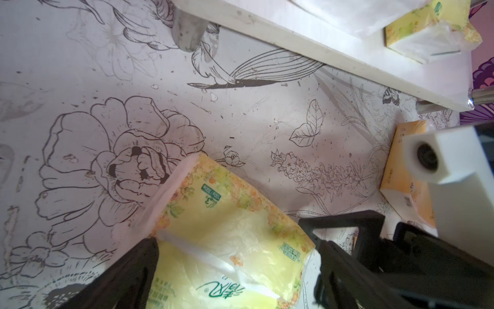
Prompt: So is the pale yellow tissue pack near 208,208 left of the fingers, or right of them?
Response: left

